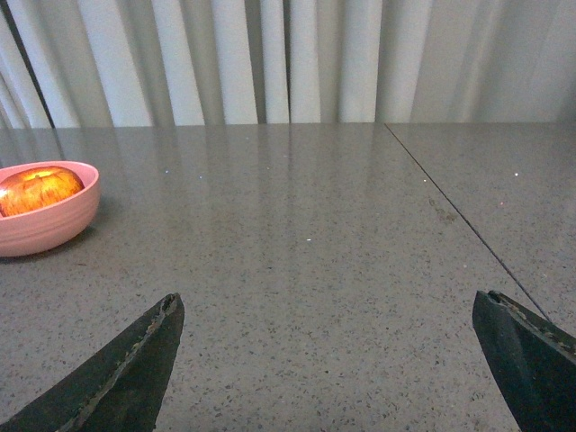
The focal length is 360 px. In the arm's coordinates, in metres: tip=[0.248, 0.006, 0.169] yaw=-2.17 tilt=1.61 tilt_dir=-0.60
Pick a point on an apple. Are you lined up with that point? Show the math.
Apple: pixel (31, 189)
Spot straight below the gripper: below the picture
Gap right in the picture: about -0.249 m
Gap up in the picture: about 0.227 m
Picture right, in the arm's axes = (cos(yaw), sin(yaw)) = (cos(-2.17), sin(-2.17)) = (-0.564, -0.826)
Picture up, in the arm's axes = (-sin(yaw), cos(yaw)) = (0.826, -0.564)
Move = gap right * picture right + gap up * picture up = -0.249 * (-0.564, -0.826) + 0.227 * (0.826, -0.564) = (0.328, 0.078) m
New position = tip + move = (0.248, 0.006) + (0.328, 0.078) = (0.576, 0.084) m
Distance to move = sqrt(0.328^2 + 0.078^2) = 0.337 m
Lined up (within 0.02 m)? 0.337 >= 0.02, so no
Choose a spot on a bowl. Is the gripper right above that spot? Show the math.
Bowl: pixel (34, 231)
Spot straight below the gripper: below the picture
Gap right in the picture: about -0.228 m
Gap up in the picture: about 0.187 m
Picture right, in the arm's axes = (cos(yaw), sin(yaw)) = (cos(-2.17), sin(-2.17)) = (-0.564, -0.826)
Picture up, in the arm's axes = (-sin(yaw), cos(yaw)) = (0.826, -0.564)
Move = gap right * picture right + gap up * picture up = -0.228 * (-0.564, -0.826) + 0.187 * (0.826, -0.564) = (0.283, 0.083) m
New position = tip + move = (0.248, 0.006) + (0.283, 0.083) = (0.531, 0.089) m
Distance to move = sqrt(0.283^2 + 0.083^2) = 0.295 m
Lined up (within 0.02 m)? 0.295 >= 0.02, so no
